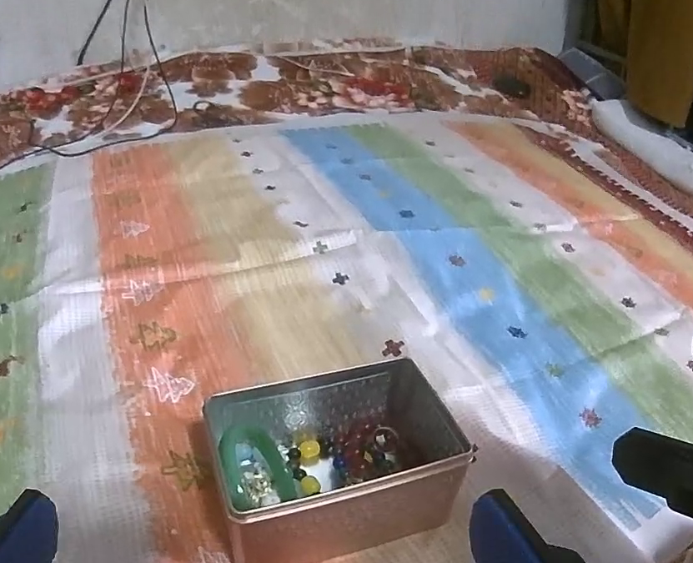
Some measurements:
> How far does the camera sit from the spot at pixel 562,419?
About 0.388 m.
> Find the distance between the spot at pixel 562,419 and the spot at pixel 444,60.
About 1.077 m.
> quick q: the spot at pixel 410,379 farther from cam than the spot at pixel 556,202? (yes/no)
No.
> Estimate depth: the spot at pixel 444,60.
About 1.222 m.
> Could you figure out which of the spot at pixel 61,49 and the spot at pixel 204,275 is farther away?
The spot at pixel 61,49.
> Calculate the distance from the spot at pixel 204,275 to the spot at pixel 410,379.
About 0.260 m.
> Does the spot at pixel 667,121 fall at a range of less than 0.4 m from the camera? (yes/no)
No.
> distance the spot at pixel 556,202 and the spot at pixel 667,121
About 0.586 m.
